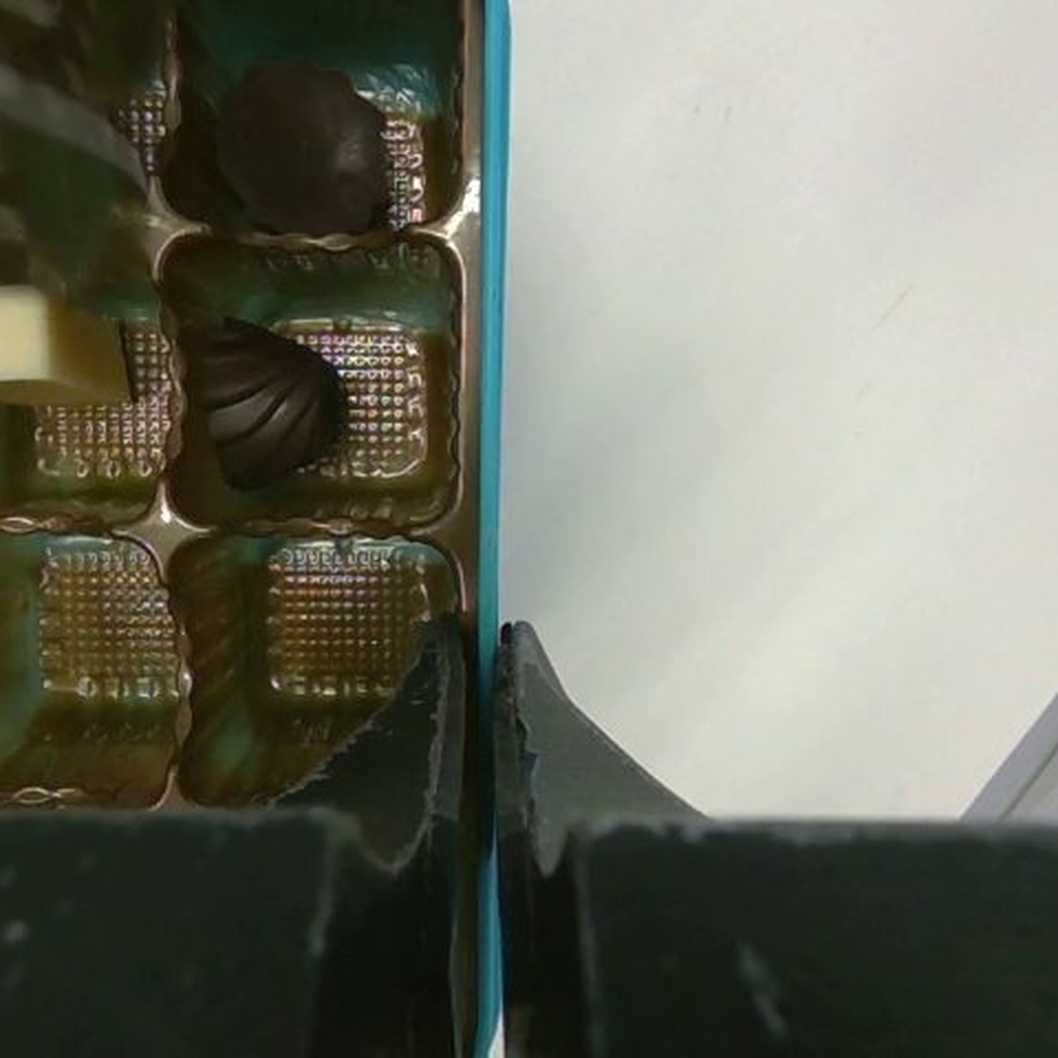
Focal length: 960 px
the chocolate at x=300, y=131 z distance from camera: 16.2cm
the chocolate at x=300, y=131 span across: 2.9cm
